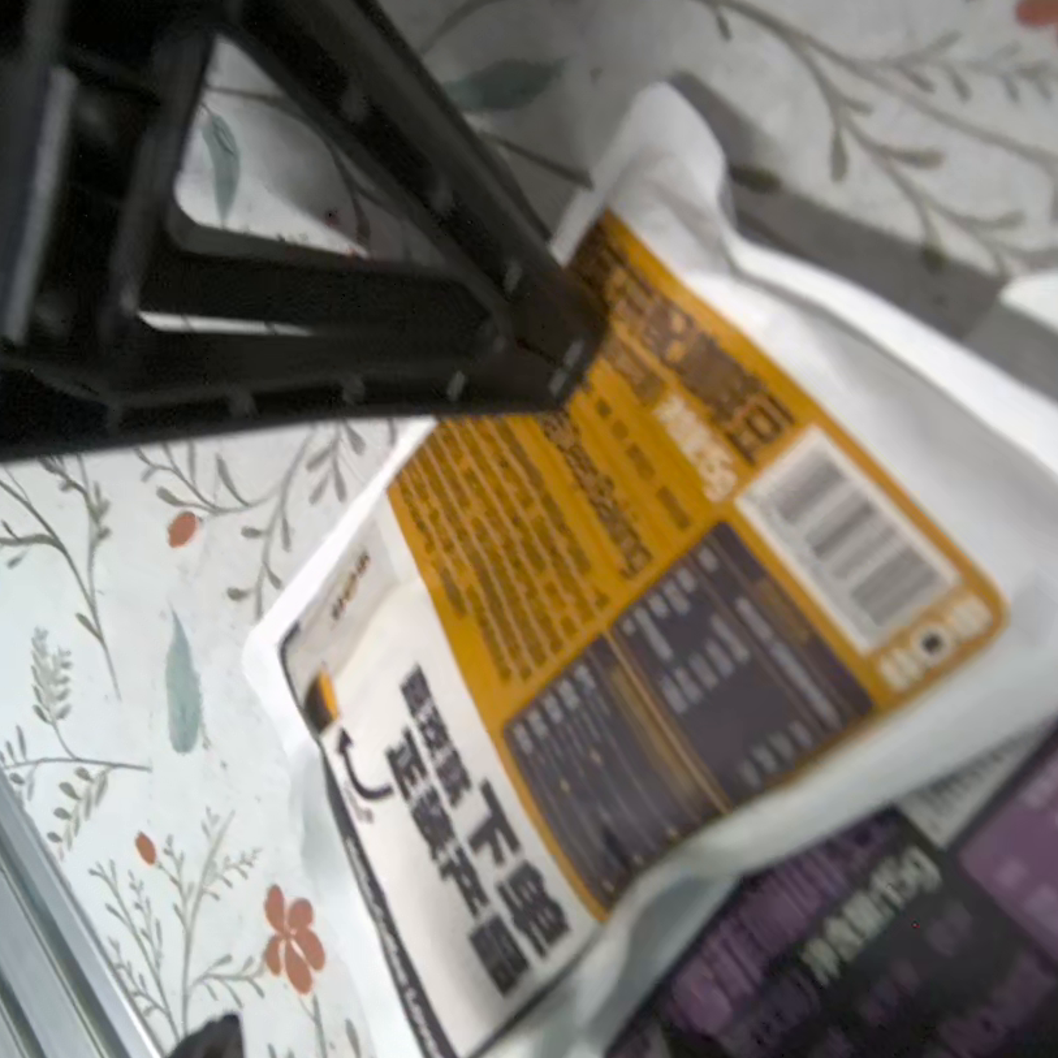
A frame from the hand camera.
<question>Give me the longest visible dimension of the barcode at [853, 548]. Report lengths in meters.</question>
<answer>0.023 m</answer>
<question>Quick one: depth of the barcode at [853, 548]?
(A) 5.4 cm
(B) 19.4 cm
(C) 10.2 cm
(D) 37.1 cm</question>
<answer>C</answer>
